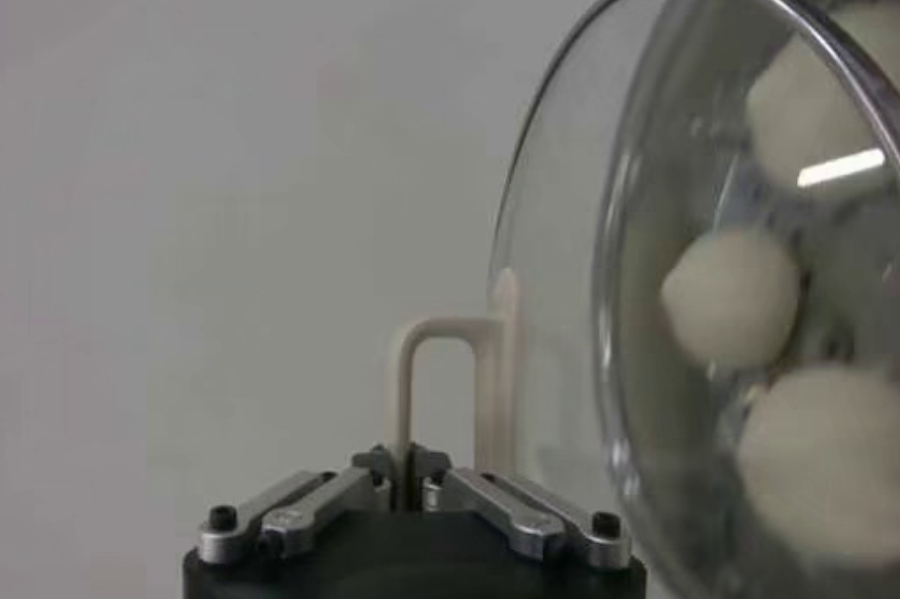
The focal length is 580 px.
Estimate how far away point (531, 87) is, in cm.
53.6
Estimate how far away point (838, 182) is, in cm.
25.3
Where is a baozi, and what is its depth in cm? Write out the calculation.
Position in the image: (727, 297)
Endpoints: (712, 232), (756, 366)
Size in pixels = √((756 - 712)² + (366 - 232)²) = 141 px
Actual size ≈ 7.5 cm
Distance = focal length · actual size / size in pixels = 580 · 7.5 / 141 = 30.9 cm
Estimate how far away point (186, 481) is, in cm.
49.4
